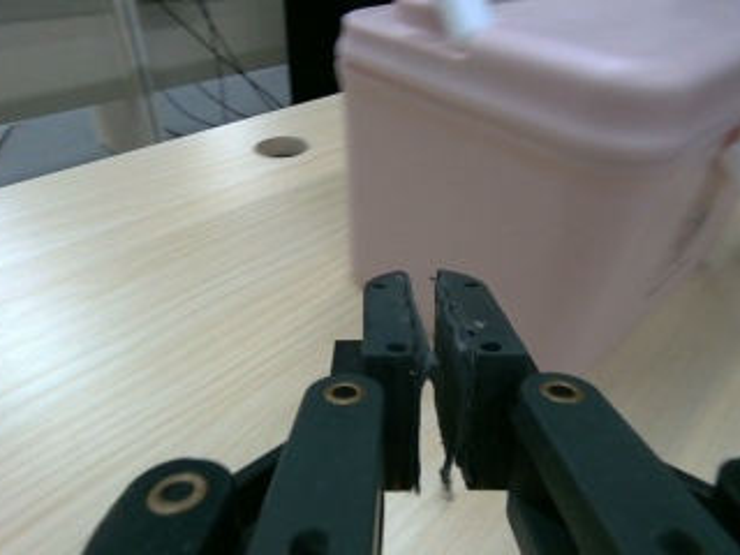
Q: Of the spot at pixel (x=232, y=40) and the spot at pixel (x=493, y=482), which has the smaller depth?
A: spot at pixel (x=493, y=482)
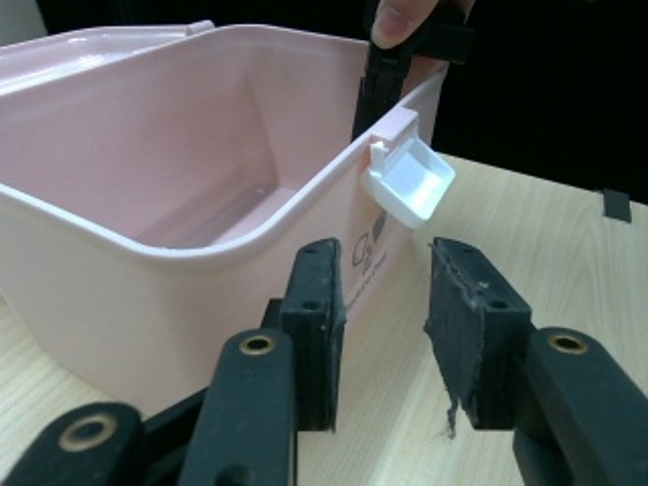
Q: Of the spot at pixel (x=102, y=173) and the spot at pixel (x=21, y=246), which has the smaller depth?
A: spot at pixel (x=21, y=246)
